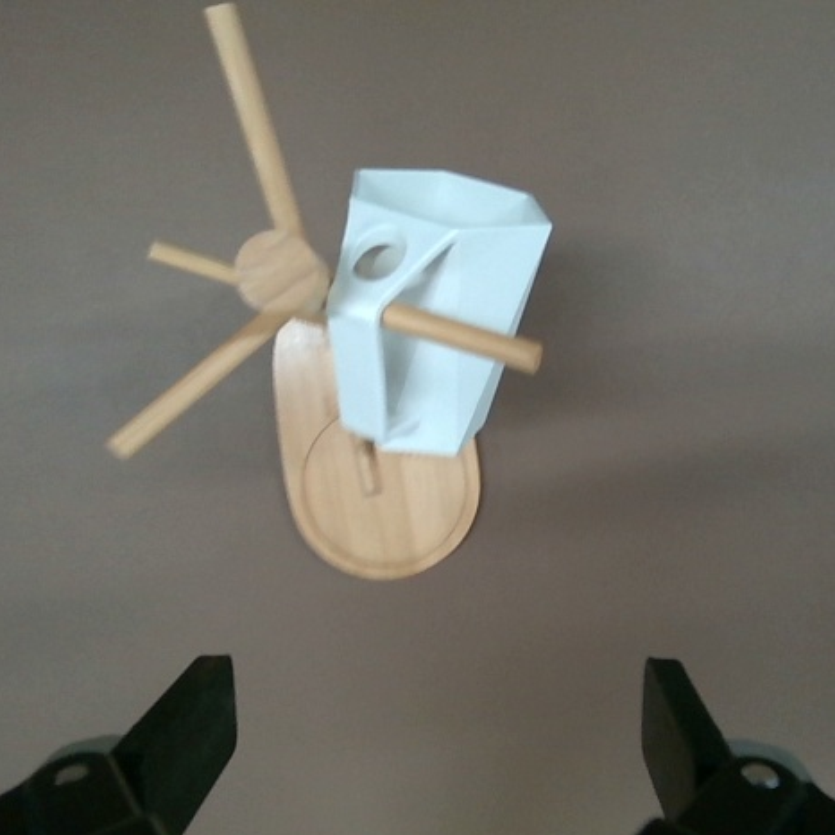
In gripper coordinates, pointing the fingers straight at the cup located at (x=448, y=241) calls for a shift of 0.2 cm left and 12.4 cm up.
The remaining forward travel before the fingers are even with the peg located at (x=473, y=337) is 6.9 cm.
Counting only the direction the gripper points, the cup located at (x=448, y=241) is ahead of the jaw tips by 9.1 cm.
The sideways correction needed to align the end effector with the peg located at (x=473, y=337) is 0.8 cm right.
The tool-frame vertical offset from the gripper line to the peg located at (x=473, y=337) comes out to 8.9 cm up.
